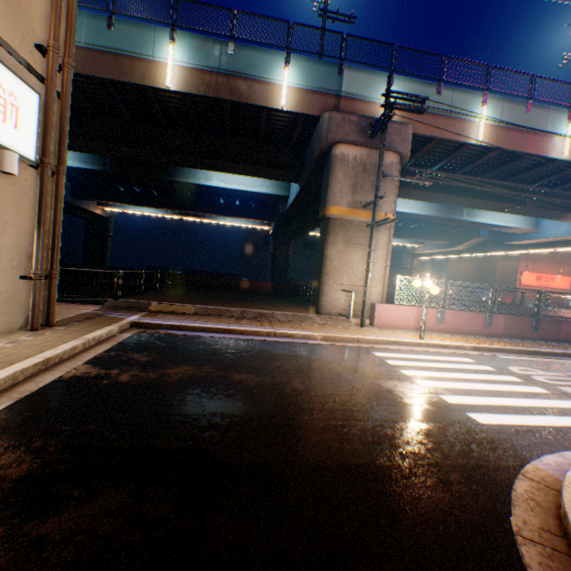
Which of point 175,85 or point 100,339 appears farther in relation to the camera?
point 175,85

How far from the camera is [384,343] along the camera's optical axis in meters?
9.89

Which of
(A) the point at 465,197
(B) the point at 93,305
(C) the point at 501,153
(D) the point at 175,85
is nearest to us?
(B) the point at 93,305

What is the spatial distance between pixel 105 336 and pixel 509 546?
8.02 meters

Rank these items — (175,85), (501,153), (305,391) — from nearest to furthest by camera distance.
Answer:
(305,391) < (175,85) < (501,153)

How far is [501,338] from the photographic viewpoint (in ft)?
41.0

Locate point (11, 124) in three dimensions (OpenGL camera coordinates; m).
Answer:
(-5.31, 3.12, -5.57)

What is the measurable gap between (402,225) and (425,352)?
96.5 feet

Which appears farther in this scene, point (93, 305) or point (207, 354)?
point (93, 305)

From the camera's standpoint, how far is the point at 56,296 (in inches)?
284

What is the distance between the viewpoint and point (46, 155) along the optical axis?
6.48 metres

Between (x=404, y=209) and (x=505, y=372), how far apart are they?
1830cm

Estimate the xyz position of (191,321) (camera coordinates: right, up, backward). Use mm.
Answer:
(-3104, -1201, -9555)

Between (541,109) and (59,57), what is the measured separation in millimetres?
20591

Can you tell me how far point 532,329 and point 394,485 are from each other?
1405cm

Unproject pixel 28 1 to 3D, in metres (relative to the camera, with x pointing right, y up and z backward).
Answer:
(-5.34, 5.90, -5.97)

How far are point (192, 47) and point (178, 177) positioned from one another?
32.0 feet

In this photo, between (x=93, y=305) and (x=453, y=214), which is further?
(x=453, y=214)

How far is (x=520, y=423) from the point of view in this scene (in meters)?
4.84

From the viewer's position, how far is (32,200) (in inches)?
260

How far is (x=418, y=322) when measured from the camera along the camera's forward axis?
40.4 ft

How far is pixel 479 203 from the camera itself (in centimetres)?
1931

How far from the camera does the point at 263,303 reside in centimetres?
1540
